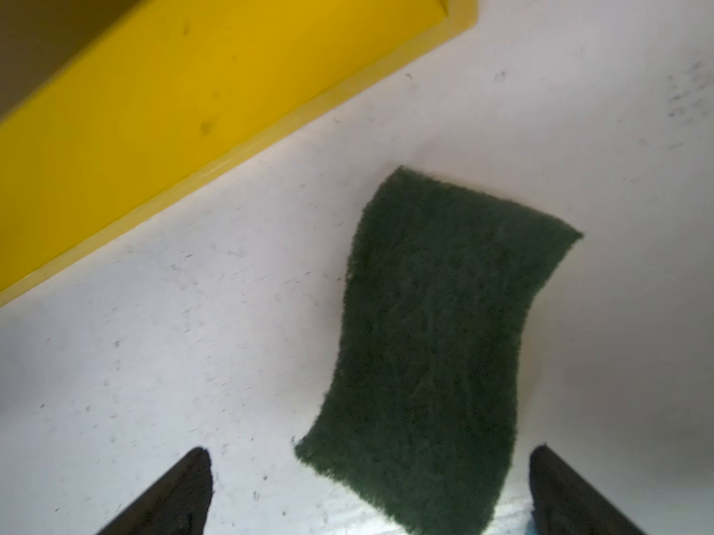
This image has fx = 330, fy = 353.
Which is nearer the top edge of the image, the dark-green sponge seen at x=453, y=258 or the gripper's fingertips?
the dark-green sponge seen at x=453, y=258

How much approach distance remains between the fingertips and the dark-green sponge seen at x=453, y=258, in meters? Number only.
0.046

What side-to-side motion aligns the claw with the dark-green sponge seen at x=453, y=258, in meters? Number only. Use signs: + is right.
0.029

